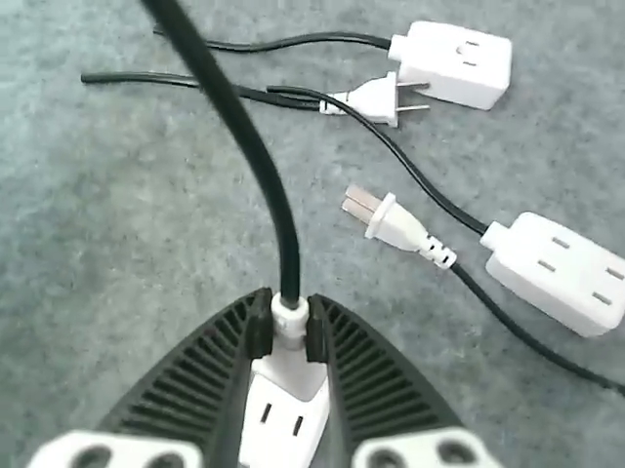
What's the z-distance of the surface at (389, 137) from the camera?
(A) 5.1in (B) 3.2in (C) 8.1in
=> (C) 8.1in
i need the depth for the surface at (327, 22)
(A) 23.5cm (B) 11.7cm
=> (A) 23.5cm
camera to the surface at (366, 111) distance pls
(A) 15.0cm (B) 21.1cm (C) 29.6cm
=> (B) 21.1cm
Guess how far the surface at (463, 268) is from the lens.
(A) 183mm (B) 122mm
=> (A) 183mm
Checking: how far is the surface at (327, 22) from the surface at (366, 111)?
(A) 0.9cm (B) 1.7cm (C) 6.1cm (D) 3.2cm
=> (C) 6.1cm
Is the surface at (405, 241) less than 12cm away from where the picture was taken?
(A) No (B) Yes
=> (A) No
